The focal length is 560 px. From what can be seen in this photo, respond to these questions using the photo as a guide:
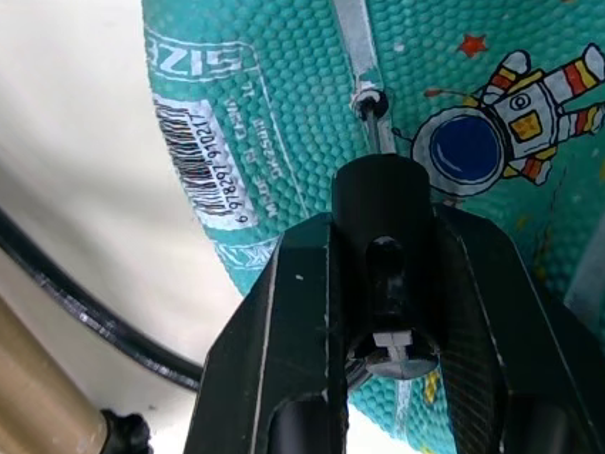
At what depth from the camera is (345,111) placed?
104 mm

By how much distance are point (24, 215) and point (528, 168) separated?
14.2 centimetres

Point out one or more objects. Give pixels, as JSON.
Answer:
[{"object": "needle", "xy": [383, 135]}]

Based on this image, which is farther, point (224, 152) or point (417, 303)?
point (224, 152)

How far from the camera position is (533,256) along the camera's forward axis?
3.75 inches

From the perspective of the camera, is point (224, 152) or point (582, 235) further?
point (224, 152)

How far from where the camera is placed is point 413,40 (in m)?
0.10

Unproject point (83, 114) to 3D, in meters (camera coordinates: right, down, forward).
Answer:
(-0.063, -0.033, 0.162)

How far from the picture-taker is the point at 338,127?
10.5cm

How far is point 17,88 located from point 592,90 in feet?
0.47

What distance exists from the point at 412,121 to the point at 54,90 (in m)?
0.10

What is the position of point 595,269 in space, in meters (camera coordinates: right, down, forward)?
(0.042, 0.006, 0.078)

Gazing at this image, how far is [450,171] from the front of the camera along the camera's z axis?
0.367 ft

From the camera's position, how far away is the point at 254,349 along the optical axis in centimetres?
6.7

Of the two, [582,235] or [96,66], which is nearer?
[582,235]

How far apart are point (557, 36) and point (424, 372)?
0.06 metres

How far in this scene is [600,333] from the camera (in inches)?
3.00

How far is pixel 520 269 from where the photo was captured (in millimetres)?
76
